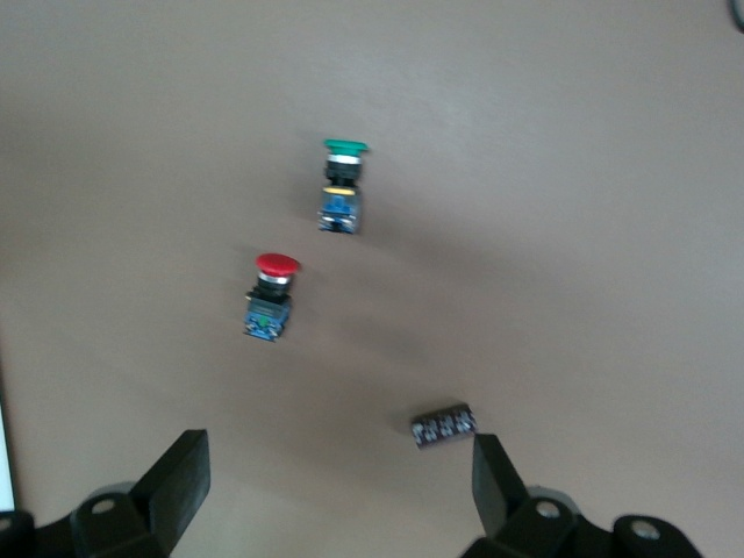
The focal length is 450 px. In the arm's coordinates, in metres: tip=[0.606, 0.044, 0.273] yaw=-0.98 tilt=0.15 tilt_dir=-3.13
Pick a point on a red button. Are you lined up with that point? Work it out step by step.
Red button: pixel (272, 264)
Going straight down, the gripper lands at: (384, 273)
Gap right in the picture ≈ -0.101 m
Gap up in the picture ≈ 0.013 m
Picture right, in the arm's axes = (cos(yaw), sin(yaw)) = (cos(-0.98), sin(-0.98)) = (0.557, -0.830)
Picture up, in the arm's axes = (-sin(yaw), cos(yaw)) = (0.830, 0.557)
Move = gap right × picture right + gap up × picture up = -0.101 × (0.557, -0.830) + 0.013 × (0.830, 0.557) = (-0.045, 0.091) m
Target = tip + move = (0.606, 0.044) + (-0.045, 0.091) = (0.561, 0.135) m
Distance to move = √((-0.045)² + 0.091²) = 0.102 m
Lined up (within 0.02 m)? 0.102 ≥ 0.02, so no
